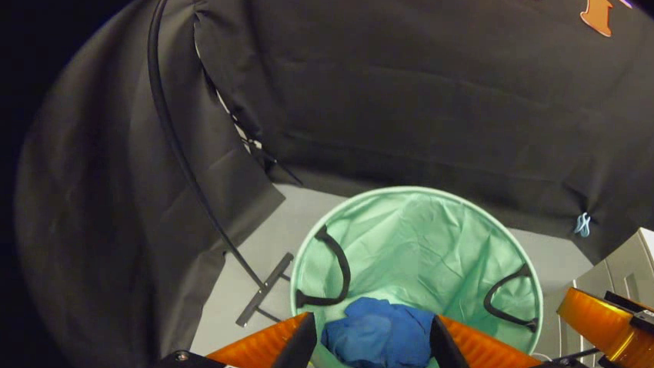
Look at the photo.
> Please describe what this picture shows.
A gripper with orange fingers holds blue fabric over an open, pale green fabric container, with dark cloth draped behind it.
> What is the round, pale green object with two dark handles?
A fabric laundry hamper
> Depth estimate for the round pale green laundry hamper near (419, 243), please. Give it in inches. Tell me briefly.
It's about 17.5 inches away.
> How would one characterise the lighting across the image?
The lighting is uneven, with the left edge falling into deep darkness while the centre is moderately lit.
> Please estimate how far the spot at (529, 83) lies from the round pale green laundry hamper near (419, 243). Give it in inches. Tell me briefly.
Around 23.4 inches, point to point.
